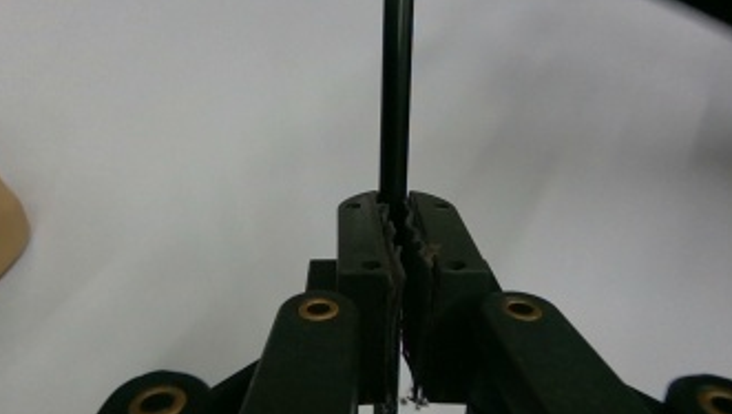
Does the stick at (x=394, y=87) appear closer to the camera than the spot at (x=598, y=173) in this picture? yep
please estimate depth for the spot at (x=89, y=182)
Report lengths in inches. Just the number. 9.1
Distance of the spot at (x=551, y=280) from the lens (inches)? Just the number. 10.0
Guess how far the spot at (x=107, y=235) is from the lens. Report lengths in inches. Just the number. 8.6
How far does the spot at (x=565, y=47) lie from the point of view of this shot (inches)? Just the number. 15.0
